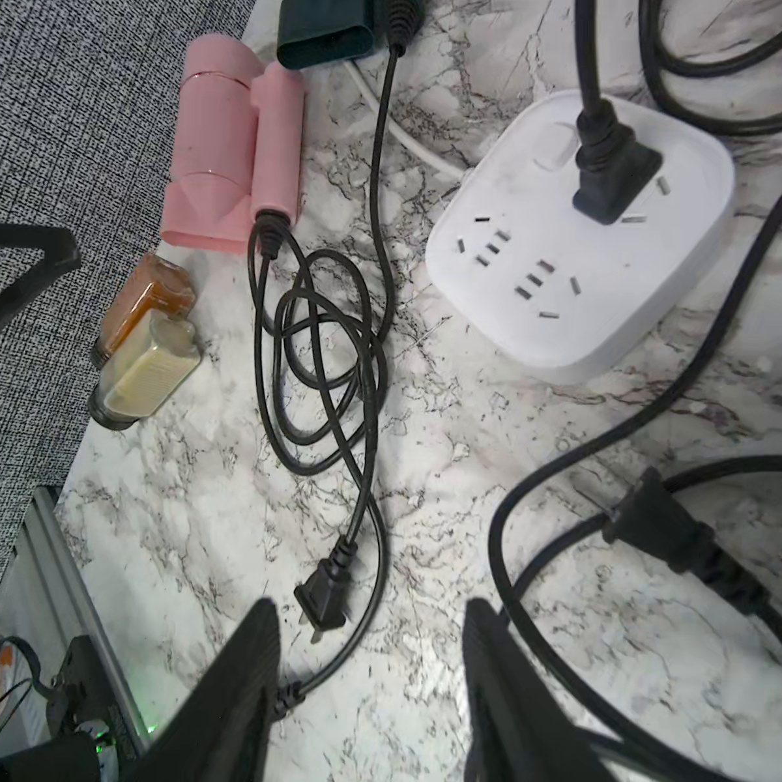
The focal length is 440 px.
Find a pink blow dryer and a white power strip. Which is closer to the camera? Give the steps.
Pink blow dryer: at (238, 123), depth ≈ 32.3 cm
White power strip: at (564, 286), depth ≈ 16.8 cm
Depths: 16.8 < 32.3
Answer: white power strip
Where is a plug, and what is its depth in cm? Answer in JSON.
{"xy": [320, 595], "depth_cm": 22.0}
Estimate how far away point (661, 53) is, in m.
0.192
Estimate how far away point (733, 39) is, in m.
0.179
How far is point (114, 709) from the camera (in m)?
0.325
